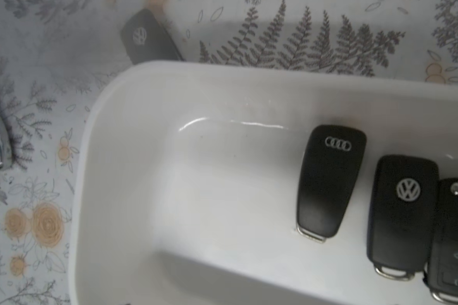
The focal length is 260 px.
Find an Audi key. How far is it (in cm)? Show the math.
Position in the image: (335, 148)
Opposite edges: (300, 175), (352, 190)
Size in pixels = sqrt((352 - 300)**2 + (190 - 175)**2) = 54 px
Physical size ~ 3.2 cm
Distance = focal length * physical size / size in pixels = 260 * 3.2 / 54 = 15.4 cm
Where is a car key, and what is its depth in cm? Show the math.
Position in the image: (405, 183)
Opposite edges: (394, 279), (408, 156)
Size in pixels = sqrt((408 - 394)**2 + (279 - 156)**2) = 124 px
Physical size ~ 7.2 cm
Distance = focal length * physical size / size in pixels = 260 * 7.2 / 124 = 15.1 cm
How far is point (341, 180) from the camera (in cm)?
15.7
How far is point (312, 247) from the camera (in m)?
0.178
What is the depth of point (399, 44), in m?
0.166
